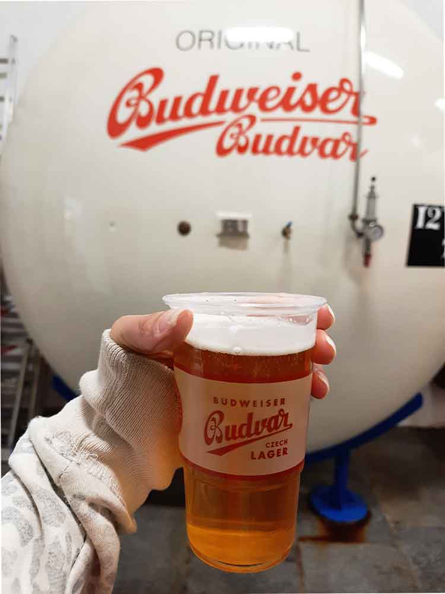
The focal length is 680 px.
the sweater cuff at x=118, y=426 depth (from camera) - 399 mm.
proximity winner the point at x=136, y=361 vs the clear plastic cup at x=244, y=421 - The clear plastic cup at x=244, y=421.
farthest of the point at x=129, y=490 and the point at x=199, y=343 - The point at x=129, y=490.
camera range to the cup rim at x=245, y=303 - 361 mm.
